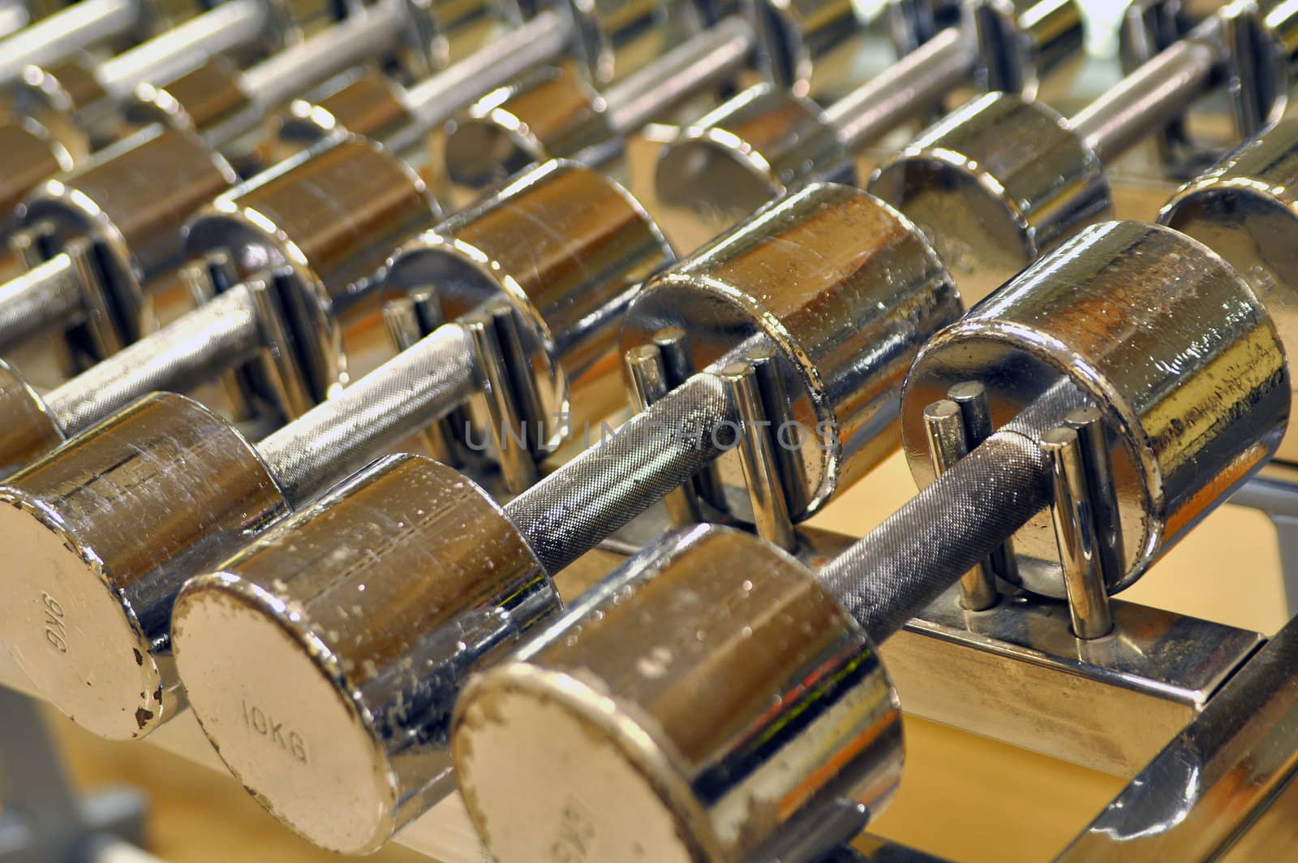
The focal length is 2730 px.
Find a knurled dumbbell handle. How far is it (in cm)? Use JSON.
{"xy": [951, 521], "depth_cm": 84.9}
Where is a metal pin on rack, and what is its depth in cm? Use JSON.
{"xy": [1077, 534], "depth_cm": 86.5}
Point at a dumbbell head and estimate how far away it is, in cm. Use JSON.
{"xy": [354, 648], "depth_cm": 79.7}
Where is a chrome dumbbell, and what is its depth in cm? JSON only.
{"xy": [509, 555], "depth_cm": 83.7}
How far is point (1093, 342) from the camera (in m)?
0.858
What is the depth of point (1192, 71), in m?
1.136
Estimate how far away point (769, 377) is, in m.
0.918
